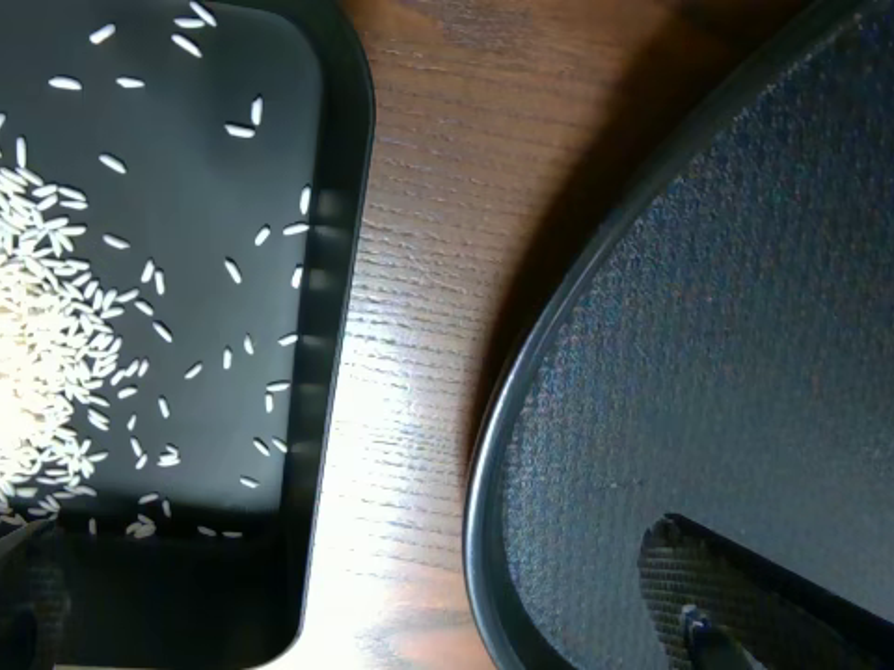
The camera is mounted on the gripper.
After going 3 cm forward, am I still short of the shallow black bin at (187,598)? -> yep
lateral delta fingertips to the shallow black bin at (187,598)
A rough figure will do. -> Best guess: 5 cm left.
